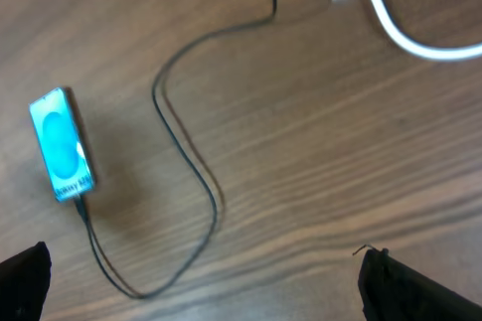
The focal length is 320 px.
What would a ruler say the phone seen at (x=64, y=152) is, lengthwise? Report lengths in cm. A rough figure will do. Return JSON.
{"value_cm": 14}
